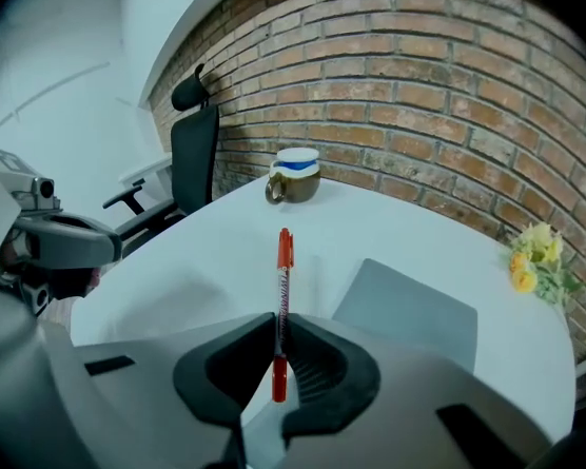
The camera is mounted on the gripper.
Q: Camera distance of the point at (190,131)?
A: 596 mm
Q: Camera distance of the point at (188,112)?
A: 786 mm
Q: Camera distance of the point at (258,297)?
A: 164 mm
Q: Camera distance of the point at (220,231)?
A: 255 mm
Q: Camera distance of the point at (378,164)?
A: 388 mm
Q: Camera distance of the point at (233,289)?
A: 172 mm
